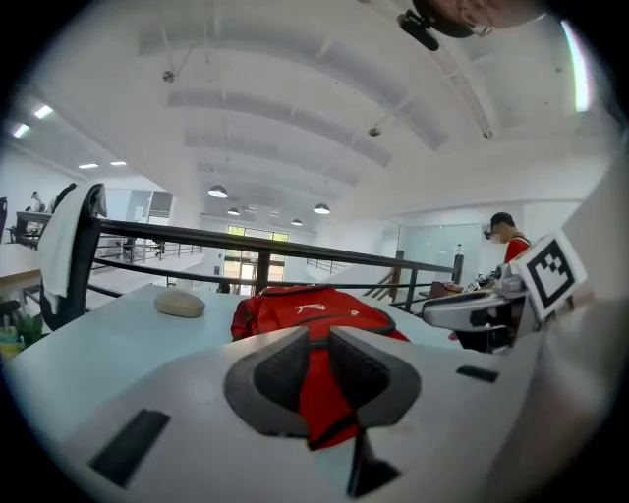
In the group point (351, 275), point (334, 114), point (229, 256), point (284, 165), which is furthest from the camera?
point (229, 256)

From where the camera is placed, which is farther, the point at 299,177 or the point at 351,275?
the point at 299,177

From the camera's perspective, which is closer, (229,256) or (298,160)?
(298,160)

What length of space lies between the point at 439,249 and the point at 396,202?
226.3cm

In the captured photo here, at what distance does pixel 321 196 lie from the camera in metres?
6.44

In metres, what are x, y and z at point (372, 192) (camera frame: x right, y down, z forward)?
(1.836, -1.900, 4.375)

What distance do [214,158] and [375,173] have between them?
533.9 centimetres

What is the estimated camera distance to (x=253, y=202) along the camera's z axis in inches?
255.27

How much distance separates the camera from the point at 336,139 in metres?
3.09

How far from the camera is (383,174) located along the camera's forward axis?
155.19 inches

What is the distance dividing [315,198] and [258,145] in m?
3.57

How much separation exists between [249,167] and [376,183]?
433.2cm

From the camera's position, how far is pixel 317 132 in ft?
9.60

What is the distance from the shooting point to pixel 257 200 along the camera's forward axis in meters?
6.49

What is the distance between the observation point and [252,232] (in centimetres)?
734.9

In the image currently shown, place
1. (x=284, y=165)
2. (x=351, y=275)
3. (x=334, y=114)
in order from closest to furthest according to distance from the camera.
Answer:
(x=334, y=114) → (x=351, y=275) → (x=284, y=165)

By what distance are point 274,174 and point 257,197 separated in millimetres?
1919

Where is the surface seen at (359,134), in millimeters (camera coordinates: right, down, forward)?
(1023, -2754, 2862)

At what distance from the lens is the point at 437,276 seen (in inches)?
145.84

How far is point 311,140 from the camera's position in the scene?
10.953 feet

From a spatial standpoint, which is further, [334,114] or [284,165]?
[284,165]

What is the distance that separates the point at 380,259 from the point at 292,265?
7670mm

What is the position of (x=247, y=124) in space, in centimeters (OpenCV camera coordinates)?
(-167.7, -313.1, 278.0)
